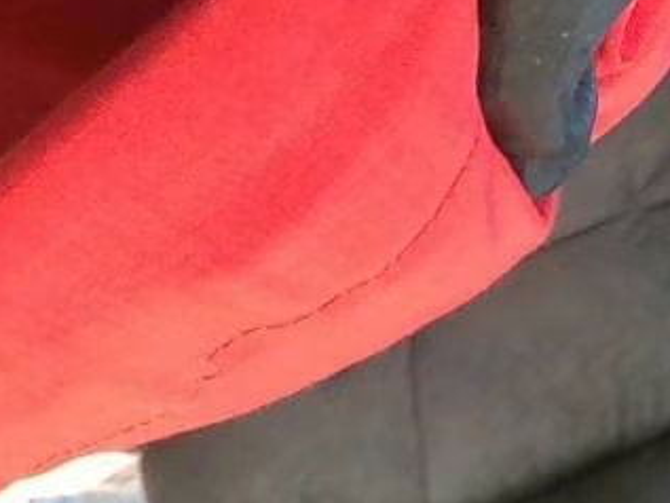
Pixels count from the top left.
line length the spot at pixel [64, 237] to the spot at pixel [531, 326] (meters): 0.723
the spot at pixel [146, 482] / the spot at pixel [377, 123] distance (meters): 0.867
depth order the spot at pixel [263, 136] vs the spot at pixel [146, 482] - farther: spot at pixel [146, 482]
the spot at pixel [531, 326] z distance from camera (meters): 0.757
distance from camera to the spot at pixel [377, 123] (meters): 0.063
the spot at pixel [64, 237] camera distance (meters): 0.064
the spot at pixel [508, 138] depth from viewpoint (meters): 0.075
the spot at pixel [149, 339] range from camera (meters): 0.075
